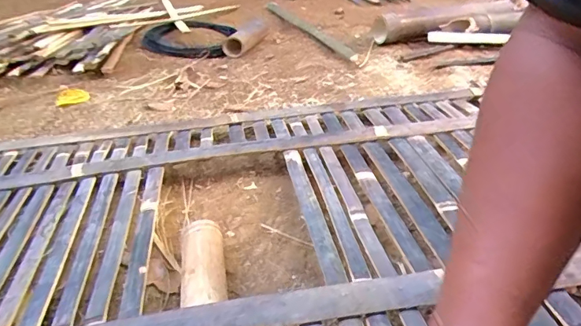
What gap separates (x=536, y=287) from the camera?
11.43 inches

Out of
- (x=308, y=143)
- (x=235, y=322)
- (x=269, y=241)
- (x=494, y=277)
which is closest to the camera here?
(x=494, y=277)

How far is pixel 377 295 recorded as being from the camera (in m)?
0.51

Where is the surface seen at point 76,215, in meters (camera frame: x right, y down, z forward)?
(-0.325, 0.080, 0.706)

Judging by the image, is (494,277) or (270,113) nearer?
(494,277)

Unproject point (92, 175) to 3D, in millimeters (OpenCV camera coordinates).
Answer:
(-346, 22, 811)

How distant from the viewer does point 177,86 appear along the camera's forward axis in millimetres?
1224

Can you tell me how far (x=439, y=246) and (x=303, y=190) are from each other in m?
0.22

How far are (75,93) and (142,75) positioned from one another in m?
0.18

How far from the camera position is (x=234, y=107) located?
3.685ft

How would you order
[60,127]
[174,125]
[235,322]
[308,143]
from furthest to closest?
[60,127], [174,125], [308,143], [235,322]

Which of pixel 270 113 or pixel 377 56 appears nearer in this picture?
pixel 270 113

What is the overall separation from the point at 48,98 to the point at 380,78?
2.844 ft

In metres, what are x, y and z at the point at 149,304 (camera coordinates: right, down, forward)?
(-0.187, 0.188, 0.618)

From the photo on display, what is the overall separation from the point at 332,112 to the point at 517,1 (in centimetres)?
96.4

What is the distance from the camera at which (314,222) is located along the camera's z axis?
25.63 inches

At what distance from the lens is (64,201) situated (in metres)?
0.77

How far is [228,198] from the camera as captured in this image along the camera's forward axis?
803 mm

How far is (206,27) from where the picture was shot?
5.445 feet

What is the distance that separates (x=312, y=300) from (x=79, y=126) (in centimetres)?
79.6

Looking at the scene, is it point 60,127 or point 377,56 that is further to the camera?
point 377,56

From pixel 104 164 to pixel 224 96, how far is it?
0.43m

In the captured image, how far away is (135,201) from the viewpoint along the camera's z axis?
745 millimetres
